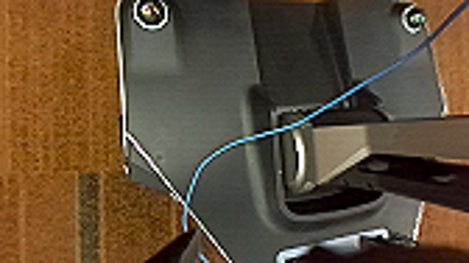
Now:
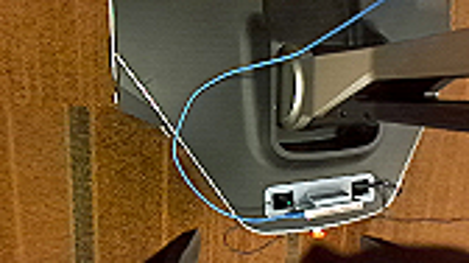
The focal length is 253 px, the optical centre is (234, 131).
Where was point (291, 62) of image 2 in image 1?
[292, 132]
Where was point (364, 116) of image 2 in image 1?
[366, 184]
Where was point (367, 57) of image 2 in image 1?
[362, 133]
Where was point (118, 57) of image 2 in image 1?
[129, 136]
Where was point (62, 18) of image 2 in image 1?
[76, 93]
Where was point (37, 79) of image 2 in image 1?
[50, 150]
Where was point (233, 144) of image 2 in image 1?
[241, 209]
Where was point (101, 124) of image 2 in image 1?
[110, 188]
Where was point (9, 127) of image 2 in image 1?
[21, 198]
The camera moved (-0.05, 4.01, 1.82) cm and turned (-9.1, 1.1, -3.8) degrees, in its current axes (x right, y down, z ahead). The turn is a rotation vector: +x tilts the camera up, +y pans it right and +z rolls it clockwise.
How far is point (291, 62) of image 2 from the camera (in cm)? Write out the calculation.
Match in image 1: (292, 132)
Lens distortion: small
Corrected for the turn = (292, 132) rotated by (9.1, -1.1, 3.8) degrees = (289, 95)
Shift in y = 95 - 62 = 33 px
Pixels from centre = 95 - 131 = -36 px
Depth = (focal length * move down - pixels from centre * move ahead) / shift = (253 * 4.01 - (-36) * 1.82) / 33 = (1014.53 - (-65.52)) / 33 = 1080.05 / 33 = 32.7 cm
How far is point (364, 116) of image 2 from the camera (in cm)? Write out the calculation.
Match in image 1: (366, 184)
Lens distortion: small
Corrected for the turn = (366, 184) rotated by (9.1, -1.1, 3.8) degrees = (355, 151)
Shift in y = 151 - 116 = 35 px
Pixels from centre = 151 - 131 = 20 px
Depth = (focal length * move down - pixels from centre * move ahead) / shift = (253 * 4.01 - 20 * 1.82) / 35 = (1014.53 - 36.4) / 35 = 978.13 / 35 = 27.9 cm
